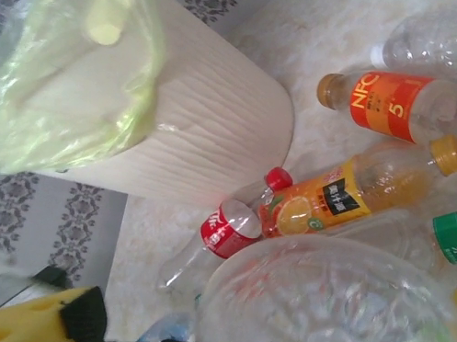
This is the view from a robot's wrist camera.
If the image were flipped left-to-right, on which side of the red label at column 222, row 240 would the bottle at column 413, row 108 be, right or left? Left
If I want a cropped picture showing the red label at column 222, row 240 without the bottle at column 413, row 108, should I cut from the left or right side? Right
First claim: the red label at column 222, row 240 is not nearer the camera than the bottle at column 413, row 108. Second claim: the bottle at column 413, row 108 is not nearer the camera than the red label at column 222, row 240. Which is mistaken, the first claim or the second claim? The second claim
